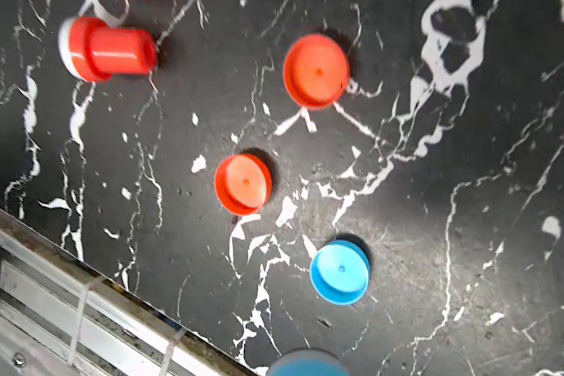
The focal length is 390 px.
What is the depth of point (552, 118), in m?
0.141
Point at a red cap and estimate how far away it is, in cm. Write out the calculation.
Location: (317, 68)
Edge pixels: (290, 96), (340, 46)
Apparent size = sqrt((340 - 290)**2 + (96 - 46)**2) = 71 px
Actual size ~ 2.7 cm
Distance = focal length * actual size / apparent size = 390 * 2.7 / 71 = 14.8 cm
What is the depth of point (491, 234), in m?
0.157
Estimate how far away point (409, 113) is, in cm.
15.6
